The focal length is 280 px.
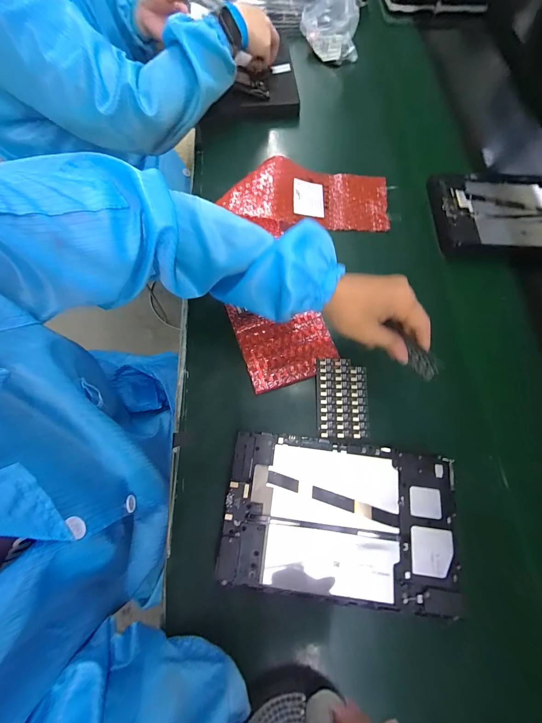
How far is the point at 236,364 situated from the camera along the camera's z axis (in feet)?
1.247

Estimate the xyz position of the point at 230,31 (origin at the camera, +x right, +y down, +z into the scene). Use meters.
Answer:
(-0.061, -0.504, 0.432)

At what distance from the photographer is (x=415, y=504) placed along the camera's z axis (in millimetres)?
300

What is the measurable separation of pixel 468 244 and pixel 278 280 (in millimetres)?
337

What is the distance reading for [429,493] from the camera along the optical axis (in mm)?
305

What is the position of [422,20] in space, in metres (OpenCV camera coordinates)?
(0.370, -0.832, 0.692)

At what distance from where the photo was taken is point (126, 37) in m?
0.546

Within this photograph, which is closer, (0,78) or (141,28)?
(0,78)

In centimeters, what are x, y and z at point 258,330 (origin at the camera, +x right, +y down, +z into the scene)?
(-1.7, -4.2, 38.3)

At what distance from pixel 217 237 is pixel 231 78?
1.248 ft

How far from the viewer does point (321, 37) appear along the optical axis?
1.859ft

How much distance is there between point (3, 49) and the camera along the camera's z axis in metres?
0.381

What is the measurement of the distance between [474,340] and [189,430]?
17.44 inches

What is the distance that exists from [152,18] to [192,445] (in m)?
0.767

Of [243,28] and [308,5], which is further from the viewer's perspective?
[308,5]

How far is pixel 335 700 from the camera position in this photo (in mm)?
197

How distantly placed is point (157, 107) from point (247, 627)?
0.714 metres

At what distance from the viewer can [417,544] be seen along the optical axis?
28.8 cm

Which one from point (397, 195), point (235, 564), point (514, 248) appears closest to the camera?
point (235, 564)

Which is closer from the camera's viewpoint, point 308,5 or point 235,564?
point 235,564

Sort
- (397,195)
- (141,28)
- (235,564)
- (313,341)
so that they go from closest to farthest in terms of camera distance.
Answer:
(235,564)
(313,341)
(397,195)
(141,28)

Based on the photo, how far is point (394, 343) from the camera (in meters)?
0.294

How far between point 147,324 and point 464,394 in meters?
1.019
